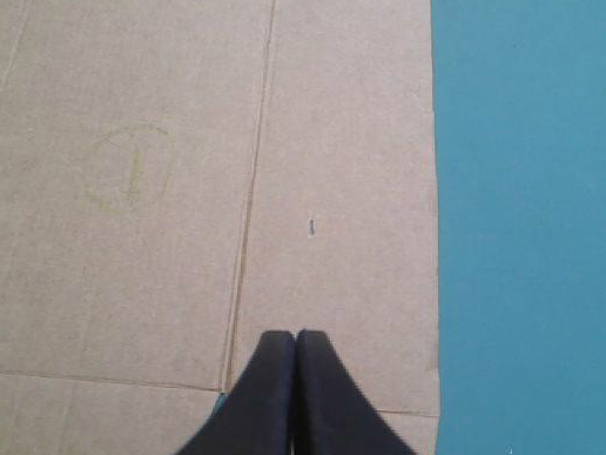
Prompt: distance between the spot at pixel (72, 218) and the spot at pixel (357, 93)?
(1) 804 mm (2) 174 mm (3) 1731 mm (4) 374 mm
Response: 2

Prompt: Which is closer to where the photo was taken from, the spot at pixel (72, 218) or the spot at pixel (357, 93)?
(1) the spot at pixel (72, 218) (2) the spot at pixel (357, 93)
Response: 1

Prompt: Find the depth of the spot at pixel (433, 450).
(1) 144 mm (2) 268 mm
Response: 2

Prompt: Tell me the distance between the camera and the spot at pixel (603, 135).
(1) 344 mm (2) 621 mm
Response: 1

